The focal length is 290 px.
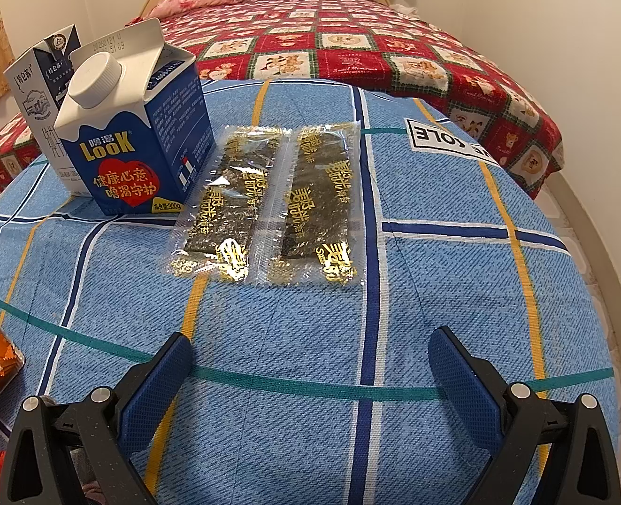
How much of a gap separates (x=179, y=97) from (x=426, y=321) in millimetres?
170

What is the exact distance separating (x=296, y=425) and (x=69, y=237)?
180 mm

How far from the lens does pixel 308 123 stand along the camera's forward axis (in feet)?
0.637

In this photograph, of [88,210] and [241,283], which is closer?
[241,283]

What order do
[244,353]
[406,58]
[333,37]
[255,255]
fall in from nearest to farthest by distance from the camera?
[244,353]
[255,255]
[406,58]
[333,37]

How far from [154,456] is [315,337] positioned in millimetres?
85

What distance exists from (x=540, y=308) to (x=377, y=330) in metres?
0.085

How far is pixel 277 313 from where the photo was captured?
11.8 cm

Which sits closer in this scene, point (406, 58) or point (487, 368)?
point (487, 368)

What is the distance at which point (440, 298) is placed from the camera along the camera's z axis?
11.5 cm

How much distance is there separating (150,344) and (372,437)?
0.326ft

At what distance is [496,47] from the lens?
125.9cm

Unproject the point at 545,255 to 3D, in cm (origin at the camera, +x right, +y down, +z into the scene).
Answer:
(13.0, 0.2, 12.2)

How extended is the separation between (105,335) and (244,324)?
7.3 centimetres

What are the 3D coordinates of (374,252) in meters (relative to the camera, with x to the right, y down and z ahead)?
(0.029, 0.000, 0.131)

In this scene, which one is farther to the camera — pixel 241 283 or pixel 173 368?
pixel 241 283

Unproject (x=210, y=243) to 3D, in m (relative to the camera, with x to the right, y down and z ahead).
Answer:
(-0.051, -0.005, 0.142)

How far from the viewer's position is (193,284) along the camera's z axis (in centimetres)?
12.8

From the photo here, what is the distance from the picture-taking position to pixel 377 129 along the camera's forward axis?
0.181 m

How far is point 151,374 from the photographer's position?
7.6 centimetres

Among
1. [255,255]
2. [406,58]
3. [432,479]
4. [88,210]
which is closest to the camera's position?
[432,479]

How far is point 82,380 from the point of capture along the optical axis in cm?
9.7

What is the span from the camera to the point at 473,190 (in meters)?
0.149
